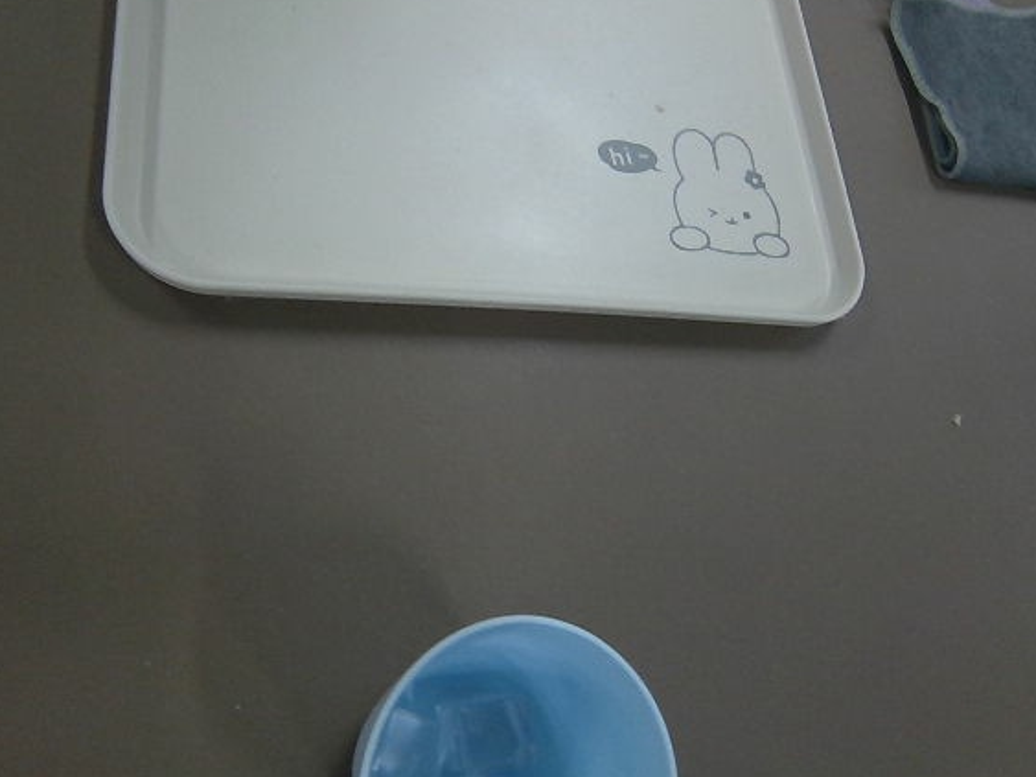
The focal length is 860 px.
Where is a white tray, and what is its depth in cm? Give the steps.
Pixel: (466, 113)
Edge pixels: (107, 127), (828, 127)
Span in the image = 828 − 107 = 721 px
Physical span ≈ 33.3 cm
Depth = focal length × physical span ÷ span in the image = 860 × 33.3 ÷ 721 = 39.7 cm
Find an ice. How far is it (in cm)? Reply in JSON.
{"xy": [473, 742], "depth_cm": 28.4}
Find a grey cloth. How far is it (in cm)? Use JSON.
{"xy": [1016, 94], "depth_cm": 47.9}
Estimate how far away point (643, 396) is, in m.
0.355
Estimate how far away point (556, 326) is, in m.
0.354
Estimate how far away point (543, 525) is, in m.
0.325
